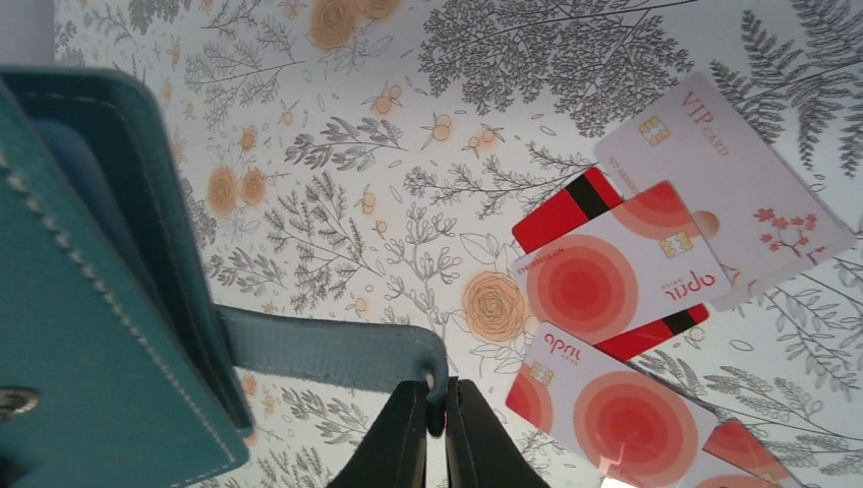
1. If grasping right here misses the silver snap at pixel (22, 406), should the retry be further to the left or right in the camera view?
Left
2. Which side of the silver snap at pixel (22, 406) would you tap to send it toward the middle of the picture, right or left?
Left
